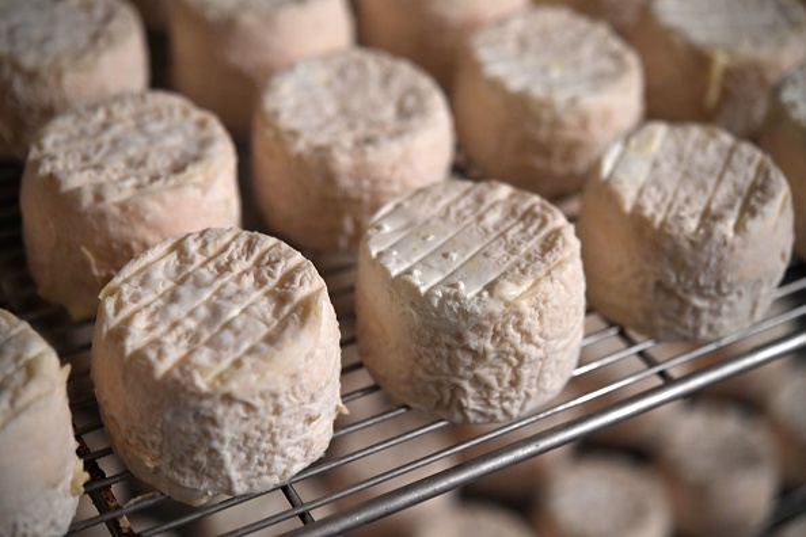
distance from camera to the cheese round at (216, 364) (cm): 36
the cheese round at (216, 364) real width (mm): 63
